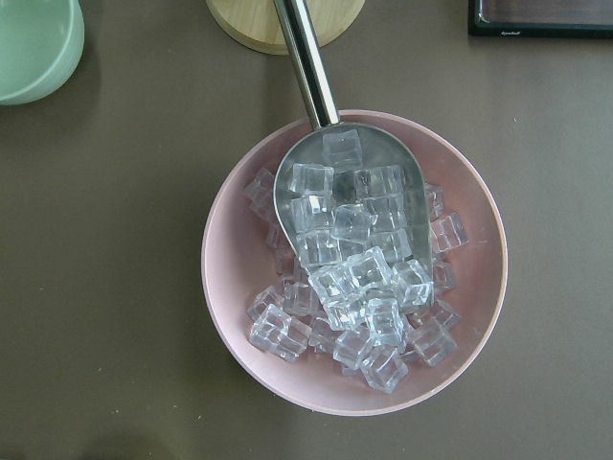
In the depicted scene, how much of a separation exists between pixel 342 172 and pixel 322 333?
0.401 feet

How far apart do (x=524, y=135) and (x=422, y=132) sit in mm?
150

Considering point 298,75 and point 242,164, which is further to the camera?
point 242,164

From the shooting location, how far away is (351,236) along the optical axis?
1.011 feet

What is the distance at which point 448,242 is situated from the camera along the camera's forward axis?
342mm

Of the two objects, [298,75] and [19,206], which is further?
[19,206]

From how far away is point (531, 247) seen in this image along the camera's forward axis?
39.2cm

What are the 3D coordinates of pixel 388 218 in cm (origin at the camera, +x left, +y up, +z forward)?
(-5.7, 0.7, 30.8)

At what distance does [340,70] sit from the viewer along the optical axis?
1.319 ft

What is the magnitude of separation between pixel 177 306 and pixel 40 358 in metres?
0.136

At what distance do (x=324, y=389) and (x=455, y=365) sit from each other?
9.4 centimetres

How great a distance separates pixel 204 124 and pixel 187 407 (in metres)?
0.257

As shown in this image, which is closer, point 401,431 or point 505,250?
point 505,250

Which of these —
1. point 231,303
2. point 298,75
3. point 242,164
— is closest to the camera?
point 298,75

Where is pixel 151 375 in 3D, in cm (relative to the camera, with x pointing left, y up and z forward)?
(14.0, -13.3, 40.0)

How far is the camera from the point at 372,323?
0.310m

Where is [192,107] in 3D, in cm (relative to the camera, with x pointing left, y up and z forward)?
(10.5, 11.0, 40.4)

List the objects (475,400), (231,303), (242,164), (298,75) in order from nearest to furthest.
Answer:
1. (298,75)
2. (242,164)
3. (231,303)
4. (475,400)

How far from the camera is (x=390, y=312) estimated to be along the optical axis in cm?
30.6

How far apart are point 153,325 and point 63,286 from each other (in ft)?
0.298

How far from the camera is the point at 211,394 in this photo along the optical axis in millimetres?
398

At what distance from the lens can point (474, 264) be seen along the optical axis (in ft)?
1.095

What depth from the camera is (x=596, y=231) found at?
0.391 metres
